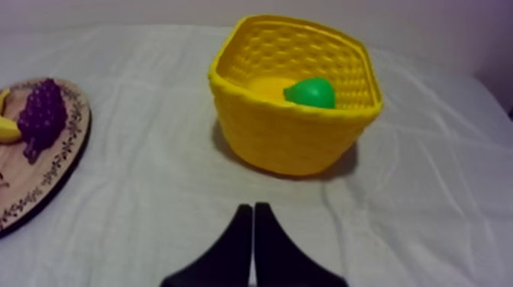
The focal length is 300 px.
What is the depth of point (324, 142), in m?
0.281
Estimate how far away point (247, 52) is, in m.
0.412
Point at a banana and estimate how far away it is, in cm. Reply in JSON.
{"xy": [9, 130], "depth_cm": 28.1}
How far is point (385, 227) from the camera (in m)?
0.298
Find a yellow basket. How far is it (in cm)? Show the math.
Position in the image: (291, 137)
Endpoints: (215, 58), (362, 131)
Size in the image = √((362 - 215)² + (131 - 58)²) = 164 px
Real size ≈ 16.4 cm
Distance from the camera = focal length × real size / size in the image = 300 × 16.4 / 164 = 30.0 cm
